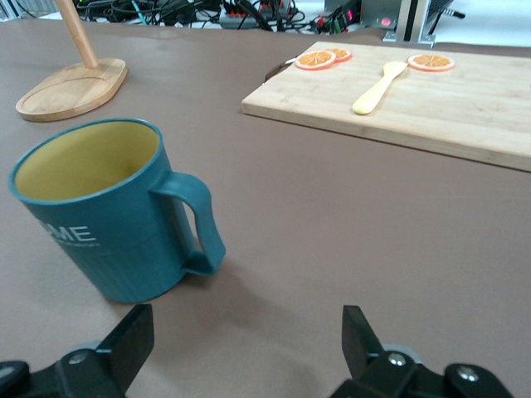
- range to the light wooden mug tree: 0.489 m
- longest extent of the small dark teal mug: 0.121 m
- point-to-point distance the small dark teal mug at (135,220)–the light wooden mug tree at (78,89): 0.427 m
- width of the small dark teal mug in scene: 0.075 m
